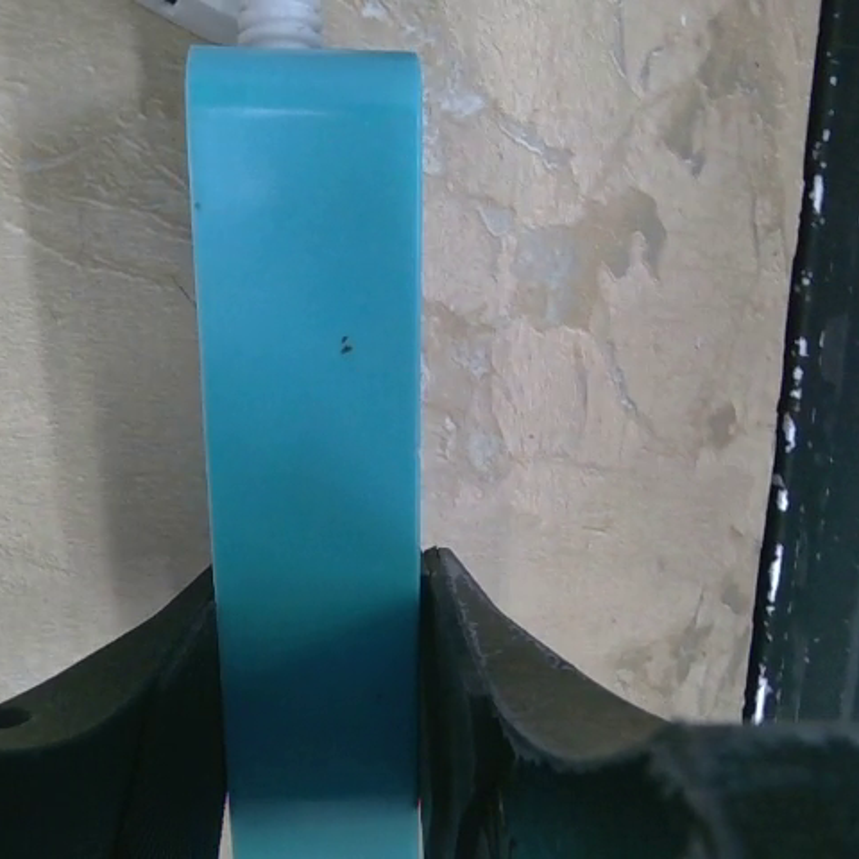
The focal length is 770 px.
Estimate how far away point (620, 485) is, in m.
0.207
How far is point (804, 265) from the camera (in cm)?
22.0
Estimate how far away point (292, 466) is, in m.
0.104
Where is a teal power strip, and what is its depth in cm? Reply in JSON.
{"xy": [305, 117], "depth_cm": 9.2}
